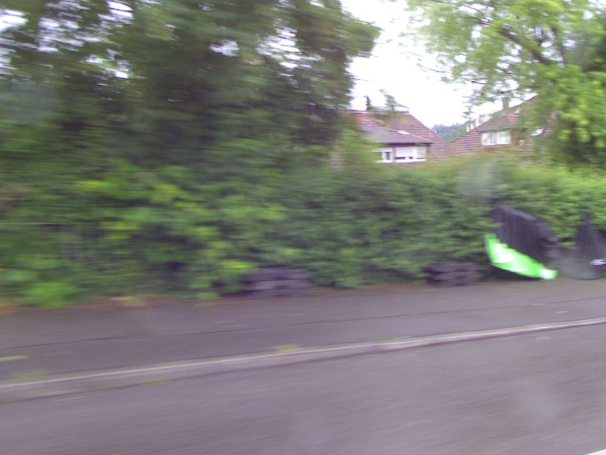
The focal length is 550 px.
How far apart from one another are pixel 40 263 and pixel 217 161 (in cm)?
230

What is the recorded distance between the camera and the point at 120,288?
6552 millimetres

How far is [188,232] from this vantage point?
6.82 meters

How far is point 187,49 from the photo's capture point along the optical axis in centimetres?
625

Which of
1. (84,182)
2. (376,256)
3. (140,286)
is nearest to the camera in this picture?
(84,182)

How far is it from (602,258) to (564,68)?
5.37 metres

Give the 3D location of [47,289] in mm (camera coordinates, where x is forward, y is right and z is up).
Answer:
(6034, -2759, -634)

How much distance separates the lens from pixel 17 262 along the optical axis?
19.8 ft

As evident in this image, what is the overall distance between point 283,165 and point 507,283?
3828 mm

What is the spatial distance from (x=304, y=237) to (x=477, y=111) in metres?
15.0

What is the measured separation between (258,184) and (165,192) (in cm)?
124

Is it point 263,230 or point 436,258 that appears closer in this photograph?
point 263,230

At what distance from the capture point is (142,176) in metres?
6.51

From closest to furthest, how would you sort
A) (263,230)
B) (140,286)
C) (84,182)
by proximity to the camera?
(84,182), (140,286), (263,230)

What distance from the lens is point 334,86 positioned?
7.88 meters

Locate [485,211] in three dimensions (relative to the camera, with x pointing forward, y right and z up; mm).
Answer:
(9068, 3017, 254)

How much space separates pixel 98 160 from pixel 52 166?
499 millimetres

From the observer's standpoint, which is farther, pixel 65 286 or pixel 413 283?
pixel 413 283

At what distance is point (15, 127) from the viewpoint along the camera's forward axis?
574 cm

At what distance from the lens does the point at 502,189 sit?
29.5ft

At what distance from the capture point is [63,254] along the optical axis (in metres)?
6.52

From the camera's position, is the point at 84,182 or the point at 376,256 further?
the point at 376,256

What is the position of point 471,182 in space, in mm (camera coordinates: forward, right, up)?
(8604, 2638, 689)
